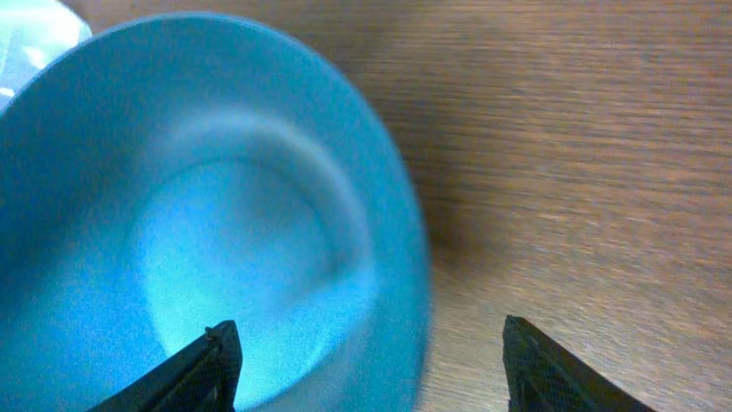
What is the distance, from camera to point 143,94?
0.530 feet

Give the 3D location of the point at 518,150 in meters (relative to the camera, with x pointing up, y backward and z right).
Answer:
(0.022, -0.149, 0.063)

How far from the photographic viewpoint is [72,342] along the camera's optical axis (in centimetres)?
17.0

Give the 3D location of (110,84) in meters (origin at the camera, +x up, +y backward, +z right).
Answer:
(0.051, -0.156, -0.107)

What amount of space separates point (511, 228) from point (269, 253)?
0.103 metres

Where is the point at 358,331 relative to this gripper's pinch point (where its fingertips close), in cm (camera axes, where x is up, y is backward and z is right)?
(-1.7, -5.6, -0.1)

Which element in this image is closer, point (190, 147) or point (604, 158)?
point (604, 158)

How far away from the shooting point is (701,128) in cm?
13.4

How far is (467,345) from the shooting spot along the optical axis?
5.63 inches

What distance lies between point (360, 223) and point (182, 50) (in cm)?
10.0

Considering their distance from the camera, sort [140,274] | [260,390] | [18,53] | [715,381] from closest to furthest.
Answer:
[715,381] < [260,390] < [140,274] < [18,53]

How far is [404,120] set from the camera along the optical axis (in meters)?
0.162

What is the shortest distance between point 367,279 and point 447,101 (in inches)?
3.25

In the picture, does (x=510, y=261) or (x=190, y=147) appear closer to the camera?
(x=510, y=261)

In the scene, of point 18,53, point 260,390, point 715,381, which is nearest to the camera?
point 715,381

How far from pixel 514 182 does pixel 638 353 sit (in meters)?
0.074

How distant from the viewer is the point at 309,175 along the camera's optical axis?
162mm

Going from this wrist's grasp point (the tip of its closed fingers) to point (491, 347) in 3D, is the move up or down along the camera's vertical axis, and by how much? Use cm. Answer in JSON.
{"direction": "down", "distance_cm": 2.0}

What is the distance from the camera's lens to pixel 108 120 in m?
0.165

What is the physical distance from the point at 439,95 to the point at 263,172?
0.281 feet

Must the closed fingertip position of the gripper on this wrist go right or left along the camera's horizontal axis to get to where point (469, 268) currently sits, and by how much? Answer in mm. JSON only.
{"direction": "right", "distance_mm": 42}

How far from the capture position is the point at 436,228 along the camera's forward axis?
152mm

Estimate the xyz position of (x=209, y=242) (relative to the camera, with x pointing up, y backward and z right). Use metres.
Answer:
(-0.018, -0.175, -0.072)

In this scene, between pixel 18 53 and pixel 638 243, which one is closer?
pixel 638 243

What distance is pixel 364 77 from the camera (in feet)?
0.554

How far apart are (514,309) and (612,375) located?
0.127 feet

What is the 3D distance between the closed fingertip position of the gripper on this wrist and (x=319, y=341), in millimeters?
68
